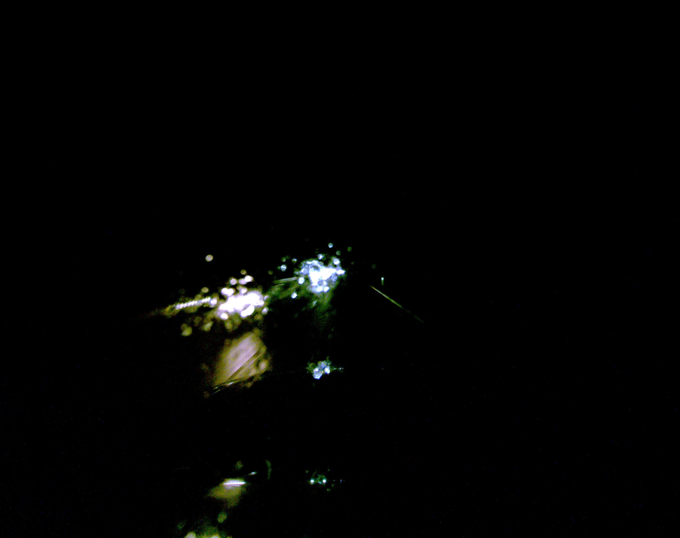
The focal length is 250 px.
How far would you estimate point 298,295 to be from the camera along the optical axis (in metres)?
15.5

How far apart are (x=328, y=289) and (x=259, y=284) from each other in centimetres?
1067

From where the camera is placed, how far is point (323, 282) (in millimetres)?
34312

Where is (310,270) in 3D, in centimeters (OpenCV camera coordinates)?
(-458, 43, 3408)

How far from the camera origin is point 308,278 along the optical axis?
34.1 metres

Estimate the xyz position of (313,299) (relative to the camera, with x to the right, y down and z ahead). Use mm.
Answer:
(-1547, 1593, 12731)

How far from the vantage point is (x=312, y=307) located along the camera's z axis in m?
10.1

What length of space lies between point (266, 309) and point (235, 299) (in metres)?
1.32

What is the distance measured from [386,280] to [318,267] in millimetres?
13169

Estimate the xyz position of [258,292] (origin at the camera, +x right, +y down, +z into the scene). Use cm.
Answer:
(-289, 83, 848)

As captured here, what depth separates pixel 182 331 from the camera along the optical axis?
6588 millimetres

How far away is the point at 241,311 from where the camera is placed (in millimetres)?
7991

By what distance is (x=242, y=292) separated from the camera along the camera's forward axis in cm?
819

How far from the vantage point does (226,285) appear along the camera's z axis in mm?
8016

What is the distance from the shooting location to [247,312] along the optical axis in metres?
8.04
